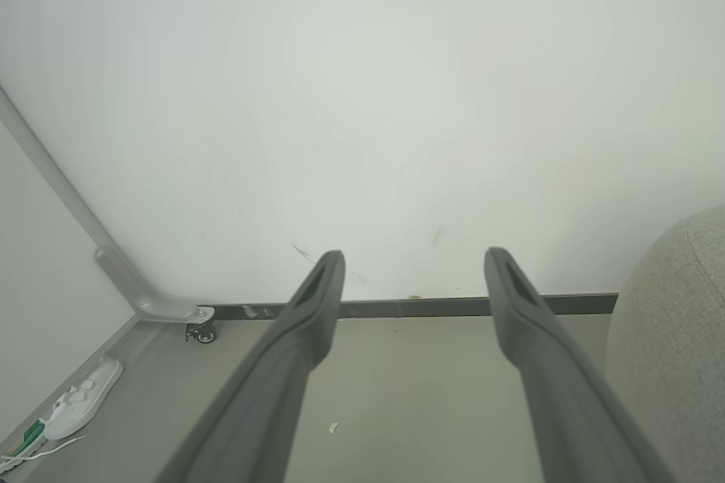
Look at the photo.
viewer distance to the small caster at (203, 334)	78.2 centimetres
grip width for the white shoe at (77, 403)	6.9 centimetres
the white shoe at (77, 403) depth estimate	67.7 centimetres
